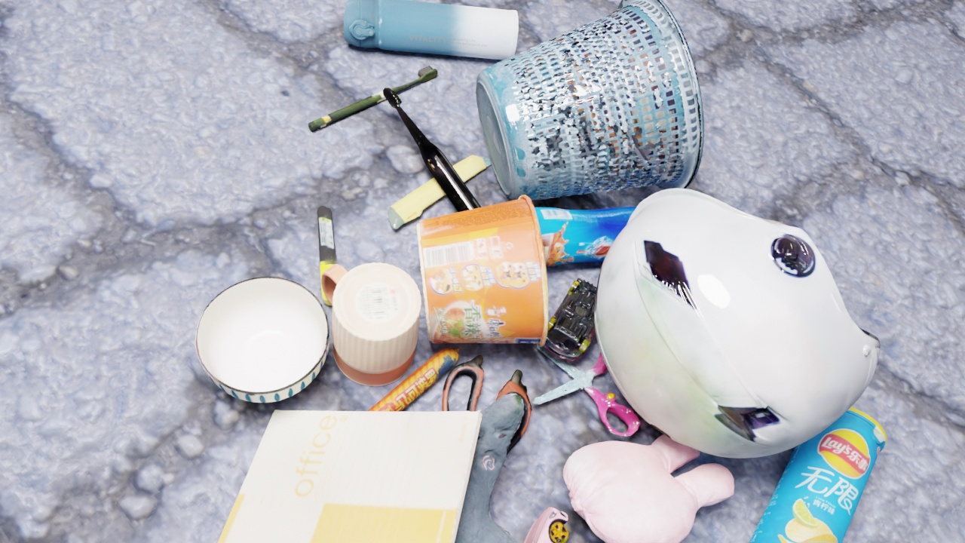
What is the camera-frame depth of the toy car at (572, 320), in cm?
72.7
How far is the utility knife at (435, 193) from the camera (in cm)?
79.6
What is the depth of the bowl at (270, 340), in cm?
64.4
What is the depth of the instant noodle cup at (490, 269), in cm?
67.7
